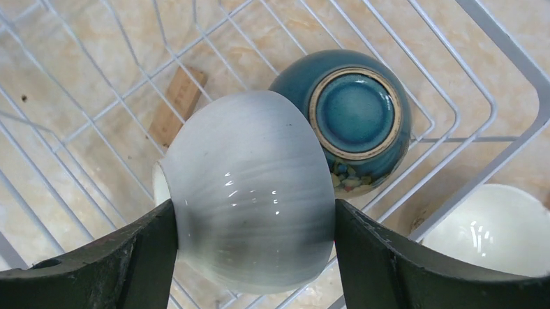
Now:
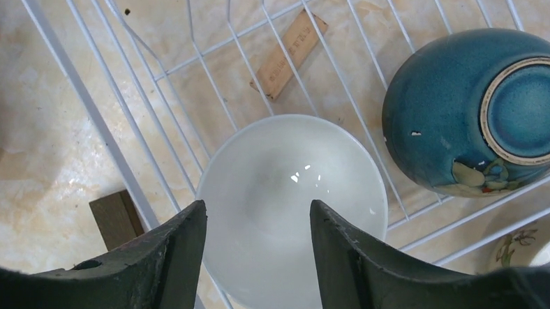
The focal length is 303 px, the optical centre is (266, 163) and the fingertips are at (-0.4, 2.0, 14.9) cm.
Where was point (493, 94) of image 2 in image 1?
[318, 103]
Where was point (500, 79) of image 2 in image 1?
[319, 90]
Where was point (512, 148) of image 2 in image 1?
[346, 146]
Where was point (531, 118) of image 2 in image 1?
[356, 119]
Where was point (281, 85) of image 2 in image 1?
[174, 134]
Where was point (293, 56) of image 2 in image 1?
[179, 106]
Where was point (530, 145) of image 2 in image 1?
[361, 141]
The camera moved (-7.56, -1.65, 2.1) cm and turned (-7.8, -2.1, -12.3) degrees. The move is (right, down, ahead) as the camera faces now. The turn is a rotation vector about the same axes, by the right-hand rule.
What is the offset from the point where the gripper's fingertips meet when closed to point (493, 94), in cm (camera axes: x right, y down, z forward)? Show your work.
In image 1: (318, 103)
Lens distortion: small
Corrected for the turn = (318, 103) rotated by (7.8, 2.1, 12.3) degrees = (348, 73)
Disparity in x = 348 − 493 = -145 px
Pixels from centre = 348 − 266 = 82 px
Depth = (focal length × move right − pixels from centre × move ahead) ÷ disparity = (303 × (-7.56) − 82 × 2.1) ÷ (-145) = (-2290.68 − 172.2) ÷ (-145) = -2462.88 ÷ (-145) = 17.0 cm
Right of the camera ≈ 13.0 cm
Down from the camera ≈ -4.0 cm
Offset = (right, down, depth) − fingertips = (13.0, -4.0, 17.0) − (-0.4, 2.0, 14.9) = (13.4, -6.0, 2.1) cm
Between the fingers? no
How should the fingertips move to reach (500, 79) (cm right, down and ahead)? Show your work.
In image 1: (319, 90)
Lens distortion: small
Corrected for the turn = (319, 90) rotated by (7.8, 2.1, 12.3) degrees = (353, 59)
Disparity in x = 353 − 500 = -147 px
Pixels from centre = 353 − 266 = 87 px
Depth = (focal length × move right − pixels from centre × move ahead) ÷ disparity = (303 × (-7.56) − 87 × 2.1) ÷ (-147) = (-2290.68 − 182.7) ÷ (-147) = -2473.38 ÷ (-147) = 16.8 cm
Right of the camera ≈ 13.2 cm
Down from the camera ≈ -4.8 cm
Offset = (right, down, depth) − fingertips = (13.2, -4.8, 16.8) − (-0.4, 2.0, 14.9) = (13.6, -6.8, 1.9) cm
Between the fingers? no
